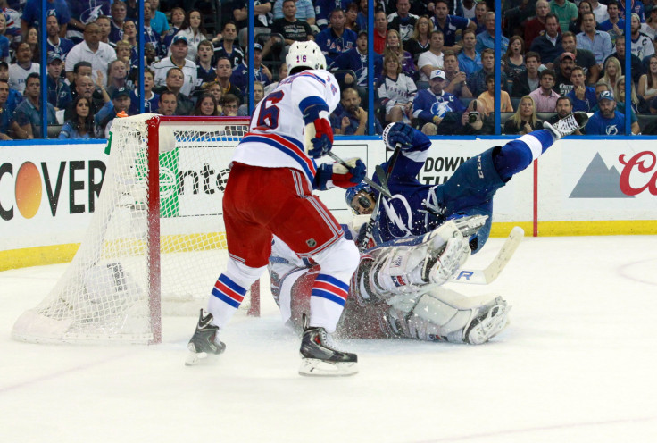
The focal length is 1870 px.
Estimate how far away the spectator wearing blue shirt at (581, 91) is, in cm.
1432.0
